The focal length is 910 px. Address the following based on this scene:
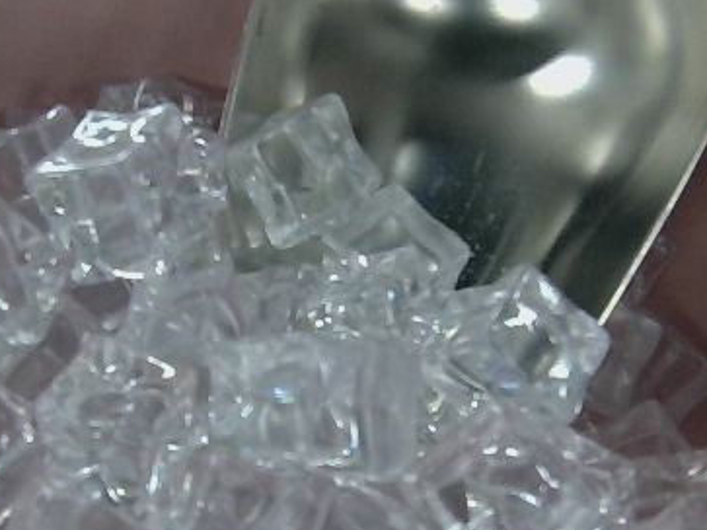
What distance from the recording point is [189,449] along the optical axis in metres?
0.152

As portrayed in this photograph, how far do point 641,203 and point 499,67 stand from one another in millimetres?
43

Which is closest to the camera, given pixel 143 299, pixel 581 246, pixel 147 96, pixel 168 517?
pixel 168 517

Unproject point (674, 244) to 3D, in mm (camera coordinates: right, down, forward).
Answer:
(77, -5, 226)

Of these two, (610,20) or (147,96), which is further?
(147,96)

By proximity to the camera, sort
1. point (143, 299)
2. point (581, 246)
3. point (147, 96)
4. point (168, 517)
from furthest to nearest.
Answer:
point (147, 96) → point (581, 246) → point (143, 299) → point (168, 517)

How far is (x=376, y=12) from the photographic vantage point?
0.208 metres

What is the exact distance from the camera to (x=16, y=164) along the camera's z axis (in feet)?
0.627

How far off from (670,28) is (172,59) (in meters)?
0.115

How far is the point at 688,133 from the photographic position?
201mm

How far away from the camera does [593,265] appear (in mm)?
199

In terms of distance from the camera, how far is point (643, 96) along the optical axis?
0.202m

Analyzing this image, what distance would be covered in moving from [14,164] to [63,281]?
0.033 metres

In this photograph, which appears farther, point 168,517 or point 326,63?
point 326,63

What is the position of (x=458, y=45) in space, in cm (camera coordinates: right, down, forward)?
(2.3, -4.8, 20.6)

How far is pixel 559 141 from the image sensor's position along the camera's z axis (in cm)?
20.2

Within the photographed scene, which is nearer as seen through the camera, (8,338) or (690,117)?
(8,338)

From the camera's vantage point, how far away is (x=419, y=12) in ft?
0.680

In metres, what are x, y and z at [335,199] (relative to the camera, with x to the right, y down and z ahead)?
(-0.004, -0.014, 0.193)

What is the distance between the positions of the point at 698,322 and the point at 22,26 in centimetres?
16.8

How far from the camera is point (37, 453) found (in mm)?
149

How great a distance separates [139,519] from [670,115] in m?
0.138
